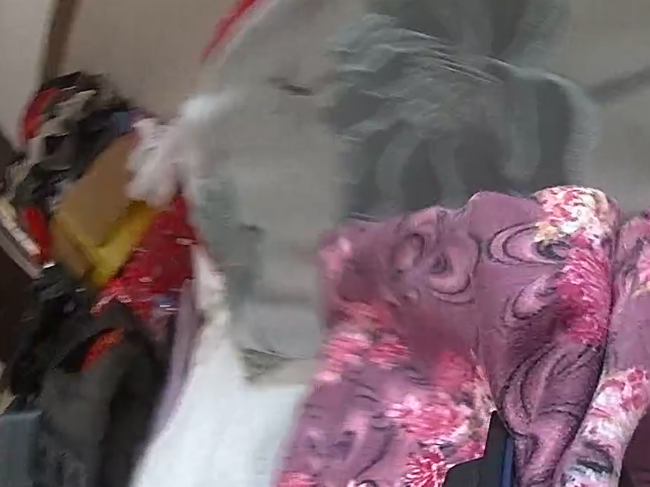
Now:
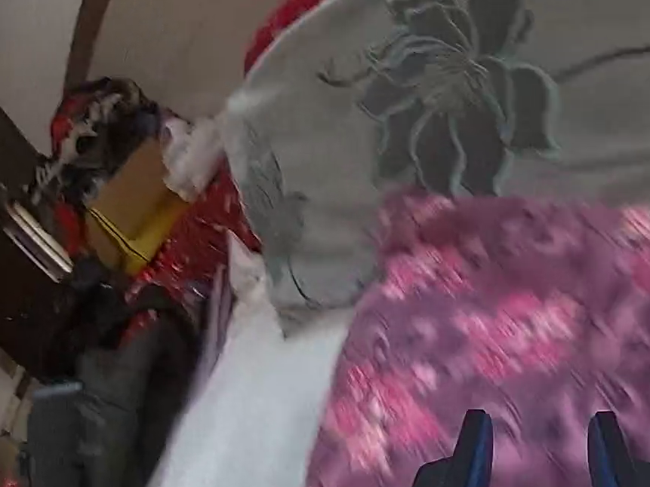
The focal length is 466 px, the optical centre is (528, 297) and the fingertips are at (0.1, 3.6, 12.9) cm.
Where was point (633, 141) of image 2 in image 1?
out of view
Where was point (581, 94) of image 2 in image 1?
[628, 121]
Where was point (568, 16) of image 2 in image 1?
[620, 10]
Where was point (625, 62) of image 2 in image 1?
out of view
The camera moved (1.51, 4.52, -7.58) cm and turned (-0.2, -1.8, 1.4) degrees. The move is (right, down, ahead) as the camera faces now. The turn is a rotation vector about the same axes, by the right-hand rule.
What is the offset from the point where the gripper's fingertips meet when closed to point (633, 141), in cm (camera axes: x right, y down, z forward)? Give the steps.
In image 1: out of view, so can't triangulate
Estimated depth ≈ 26.8 cm
Right of the camera ≈ 6.4 cm
Down from the camera ≈ -9.5 cm
From the fingertips = (right, down, depth) - fingertips = (6.4, -9.5, 26.8) - (0.1, 3.6, 12.9) = (6.3, -13.1, 13.9) cm
Between the fingers? no
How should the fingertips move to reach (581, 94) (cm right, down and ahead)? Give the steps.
In image 1: (628, 121)
Lens distortion: noticeable, but triangulation still works here
Corrected for the turn = (628, 121) rotated by (0.2, 1.8, -1.4) degrees = (639, 115)
Disparity in x = 639 - 581 = 58 px
Pixels from centre = 639 - 528 = 111 px
Depth = (focal length · move right - pixels from centre · move ahead) / disparity = (466 · 1.51 - 111 · (-7.58)) / 58 = (703.66 - (-841.38)) / 58 = 1545.04 / 58 = 26.6 cm
Right of the camera ≈ 3.3 cm
Down from the camera ≈ -12.5 cm
From the fingertips = (right, down, depth) - fingertips = (3.3, -12.5, 26.6) - (0.1, 3.6, 12.9) = (3.2, -16.1, 13.7) cm
Between the fingers? no
